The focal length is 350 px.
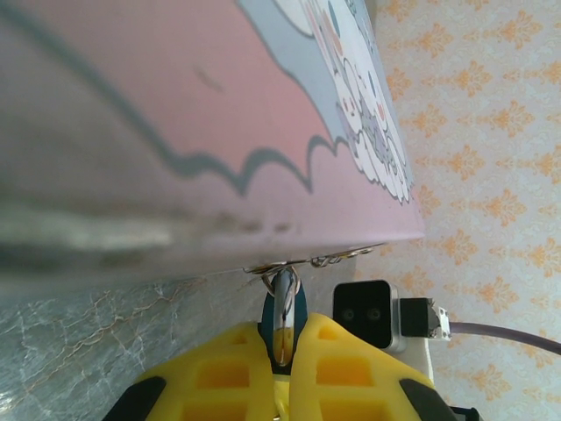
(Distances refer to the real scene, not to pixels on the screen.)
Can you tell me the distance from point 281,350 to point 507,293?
0.606 meters

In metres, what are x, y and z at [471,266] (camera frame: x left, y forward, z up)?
(-0.324, 0.568, -0.091)

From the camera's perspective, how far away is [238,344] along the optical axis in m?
0.078

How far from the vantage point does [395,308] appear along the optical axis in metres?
0.211

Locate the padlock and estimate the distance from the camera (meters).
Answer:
(282, 317), 0.077 meters

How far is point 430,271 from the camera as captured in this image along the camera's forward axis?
59.2 centimetres

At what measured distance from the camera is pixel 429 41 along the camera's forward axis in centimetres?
60.6

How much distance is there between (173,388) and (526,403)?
68.3 centimetres

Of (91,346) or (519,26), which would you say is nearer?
(91,346)

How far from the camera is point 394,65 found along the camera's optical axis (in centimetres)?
63.1

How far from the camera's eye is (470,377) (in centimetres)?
56.4

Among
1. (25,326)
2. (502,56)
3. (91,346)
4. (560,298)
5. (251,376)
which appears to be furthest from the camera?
(502,56)

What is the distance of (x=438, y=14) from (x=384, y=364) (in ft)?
2.306

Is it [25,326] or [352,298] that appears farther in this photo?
[352,298]

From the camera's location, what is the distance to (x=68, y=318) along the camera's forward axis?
12.7 centimetres

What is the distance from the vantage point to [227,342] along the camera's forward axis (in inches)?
3.05

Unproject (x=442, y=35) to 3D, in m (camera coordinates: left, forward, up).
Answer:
(-0.290, 0.597, 0.307)

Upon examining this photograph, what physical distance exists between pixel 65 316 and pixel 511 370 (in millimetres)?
651
